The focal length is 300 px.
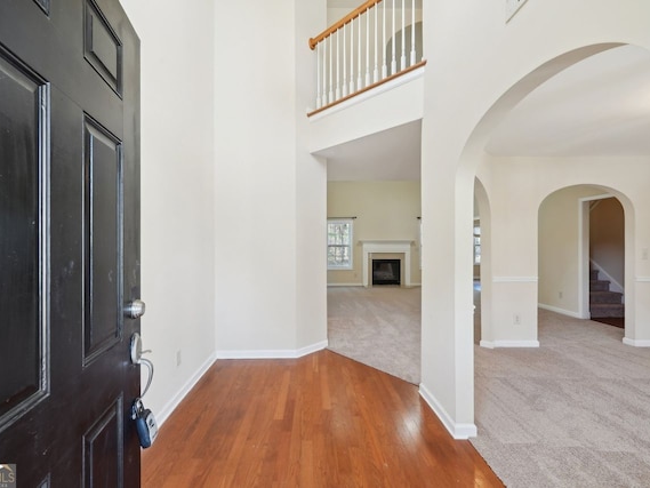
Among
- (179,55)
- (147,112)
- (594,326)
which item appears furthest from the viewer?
(594,326)

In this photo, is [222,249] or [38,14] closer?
[38,14]

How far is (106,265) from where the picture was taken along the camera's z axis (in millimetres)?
756

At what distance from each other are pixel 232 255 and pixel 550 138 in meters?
3.46

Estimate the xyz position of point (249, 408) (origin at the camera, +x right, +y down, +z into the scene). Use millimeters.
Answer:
(-568, 1222, 2236)

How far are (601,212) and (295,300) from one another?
697 centimetres

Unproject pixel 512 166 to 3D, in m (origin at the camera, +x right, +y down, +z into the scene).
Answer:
(2.26, -0.94, 3.83)

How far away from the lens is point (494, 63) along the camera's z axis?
1.67m

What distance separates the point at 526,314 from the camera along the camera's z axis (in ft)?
12.5

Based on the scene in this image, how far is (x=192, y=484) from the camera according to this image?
59.7 inches

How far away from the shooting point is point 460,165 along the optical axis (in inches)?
78.1

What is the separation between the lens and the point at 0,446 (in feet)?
1.36

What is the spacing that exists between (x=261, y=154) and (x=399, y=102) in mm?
1463

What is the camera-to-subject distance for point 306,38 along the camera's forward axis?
342 cm

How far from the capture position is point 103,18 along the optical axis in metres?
0.73

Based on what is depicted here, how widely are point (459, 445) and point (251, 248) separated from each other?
2.40 metres

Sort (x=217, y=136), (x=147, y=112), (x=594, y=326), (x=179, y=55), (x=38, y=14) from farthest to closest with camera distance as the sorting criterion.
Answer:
(x=594, y=326), (x=217, y=136), (x=179, y=55), (x=147, y=112), (x=38, y=14)

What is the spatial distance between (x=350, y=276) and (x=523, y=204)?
5.87 metres

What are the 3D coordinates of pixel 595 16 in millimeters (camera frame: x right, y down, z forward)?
(945, -798, 1122)

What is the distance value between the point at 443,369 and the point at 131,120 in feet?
7.46

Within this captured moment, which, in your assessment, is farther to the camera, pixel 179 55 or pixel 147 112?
pixel 179 55

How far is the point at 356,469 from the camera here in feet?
5.45
